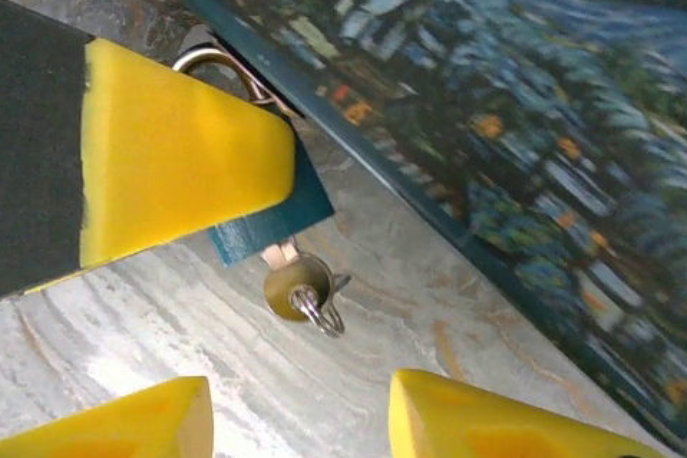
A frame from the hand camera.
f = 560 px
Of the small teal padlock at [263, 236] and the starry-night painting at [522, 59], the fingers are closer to the small teal padlock.
